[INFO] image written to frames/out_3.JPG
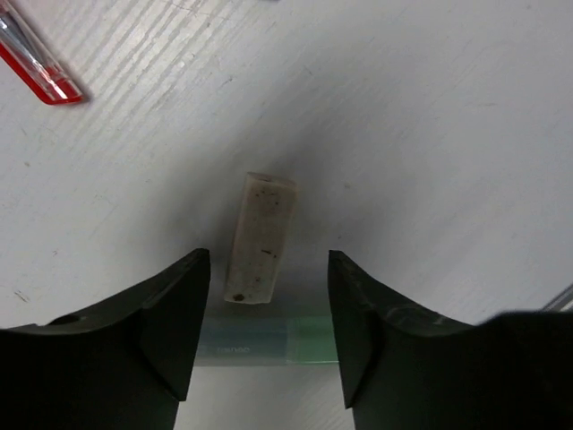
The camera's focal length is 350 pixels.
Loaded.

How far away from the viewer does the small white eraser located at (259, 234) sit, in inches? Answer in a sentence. It's about 5.5 inches away.
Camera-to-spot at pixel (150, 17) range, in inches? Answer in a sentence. I'd estimate 4.6 inches.
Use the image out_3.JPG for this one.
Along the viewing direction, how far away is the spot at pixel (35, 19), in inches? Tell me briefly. Around 4.4 inches.
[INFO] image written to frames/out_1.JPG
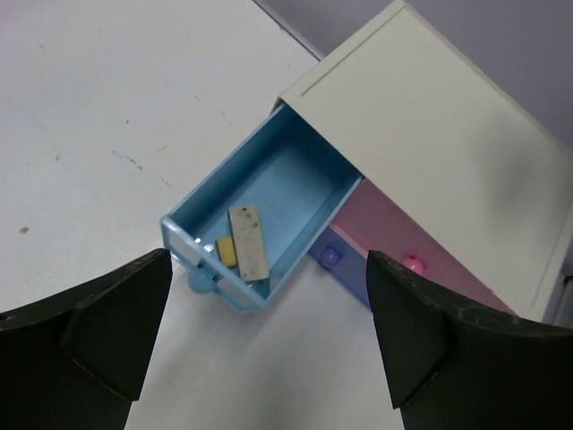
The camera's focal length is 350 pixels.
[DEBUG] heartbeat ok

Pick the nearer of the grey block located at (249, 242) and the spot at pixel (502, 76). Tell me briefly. Looks like the grey block located at (249, 242).
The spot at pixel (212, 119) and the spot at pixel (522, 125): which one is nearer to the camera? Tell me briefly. The spot at pixel (522, 125), it seems.
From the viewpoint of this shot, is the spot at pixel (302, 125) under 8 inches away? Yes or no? no
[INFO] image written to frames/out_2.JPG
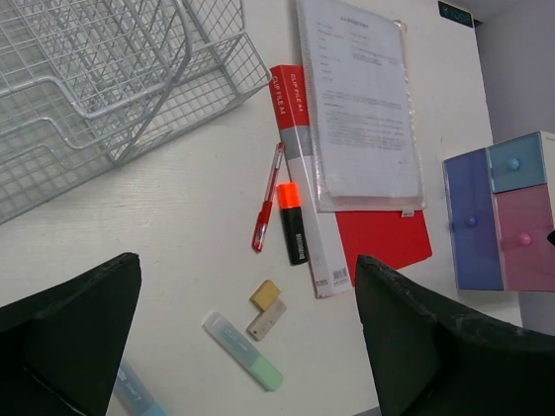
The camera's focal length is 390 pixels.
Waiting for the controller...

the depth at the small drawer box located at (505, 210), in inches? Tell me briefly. 23.9 inches.
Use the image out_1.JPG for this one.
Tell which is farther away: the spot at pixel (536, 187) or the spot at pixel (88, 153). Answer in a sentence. The spot at pixel (88, 153), it's more distant.
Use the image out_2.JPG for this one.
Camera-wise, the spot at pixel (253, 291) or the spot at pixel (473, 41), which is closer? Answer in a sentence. Pretty sure it's the spot at pixel (253, 291).
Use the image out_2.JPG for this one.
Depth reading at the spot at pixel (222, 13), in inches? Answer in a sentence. It's roughly 19.7 inches from the lens.
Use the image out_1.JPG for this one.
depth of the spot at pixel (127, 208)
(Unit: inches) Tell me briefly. About 13.0 inches.
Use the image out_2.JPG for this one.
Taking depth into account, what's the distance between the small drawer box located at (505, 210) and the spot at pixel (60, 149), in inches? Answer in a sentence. My estimate is 24.1 inches.
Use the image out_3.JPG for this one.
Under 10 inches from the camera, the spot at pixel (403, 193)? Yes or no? yes
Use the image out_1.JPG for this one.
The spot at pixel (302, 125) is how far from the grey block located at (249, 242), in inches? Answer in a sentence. They're about 4.8 inches apart.
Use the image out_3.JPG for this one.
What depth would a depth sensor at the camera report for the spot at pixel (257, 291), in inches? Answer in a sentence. It's 5.8 inches away.
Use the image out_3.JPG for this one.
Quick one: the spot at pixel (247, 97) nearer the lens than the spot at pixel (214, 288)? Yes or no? yes
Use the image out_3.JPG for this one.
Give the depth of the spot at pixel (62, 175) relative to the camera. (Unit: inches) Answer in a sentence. It's roughly 5.1 inches from the lens.
